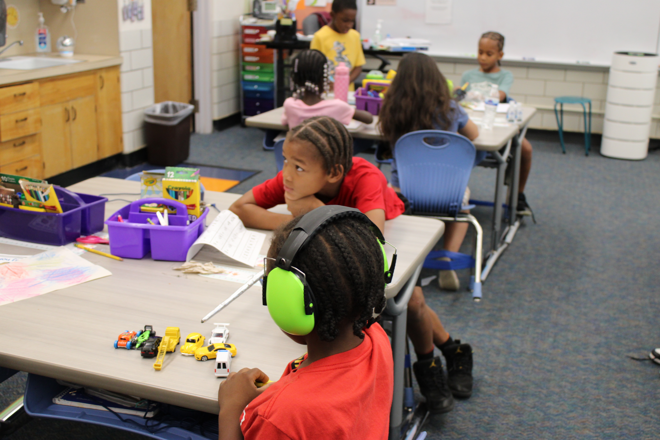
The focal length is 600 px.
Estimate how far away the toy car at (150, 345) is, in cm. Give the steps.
Endpoints: (154, 336), (147, 357)
Actual span ≈ 4.1 cm
Span in the image = sqrt((154 - 147)^2 + (357 - 336)^2) = 22 px
Depth = focal length * actual span / span in the image = 600 * 4.1 / 22 = 111.8 cm
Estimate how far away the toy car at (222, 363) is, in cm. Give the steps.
Endpoints: (224, 349), (221, 376)
Actual span ≈ 4.9 cm
Span in the image = sqrt((224 - 221)^2 + (376 - 349)^2) = 27 px
Depth = focal length * actual span / span in the image = 600 * 4.9 / 27 = 108.9 cm
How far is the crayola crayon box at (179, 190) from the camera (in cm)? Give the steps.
Endpoints: (191, 167), (191, 221)
Actual span ≈ 14.8 cm
Span in the image = 221 - 167 = 54 px
Depth = focal length * actual span / span in the image = 600 * 14.8 / 54 = 164.4 cm
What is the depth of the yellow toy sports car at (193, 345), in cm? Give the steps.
Endpoints: (199, 333), (186, 355)
Actual span ≈ 4.9 cm
Span in the image = sqrt((199 - 186)^2 + (355 - 333)^2) = 26 px
Depth = focal length * actual span / span in the image = 600 * 4.9 / 26 = 113.1 cm
